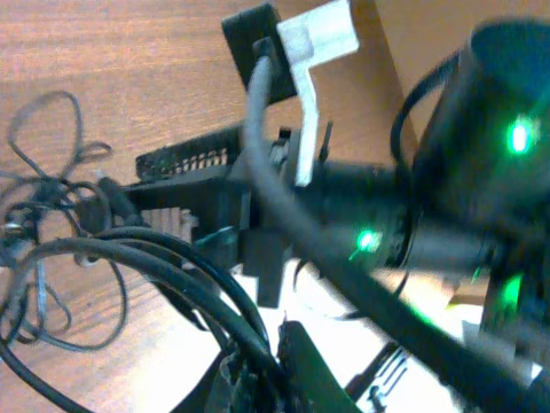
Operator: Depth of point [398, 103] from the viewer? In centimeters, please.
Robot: 89.4
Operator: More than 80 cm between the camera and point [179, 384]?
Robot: No
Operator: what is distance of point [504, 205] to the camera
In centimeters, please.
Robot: 14.4
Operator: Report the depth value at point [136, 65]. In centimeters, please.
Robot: 47.2
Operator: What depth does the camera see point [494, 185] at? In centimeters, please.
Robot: 13.8
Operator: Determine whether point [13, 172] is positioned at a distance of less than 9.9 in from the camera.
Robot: No
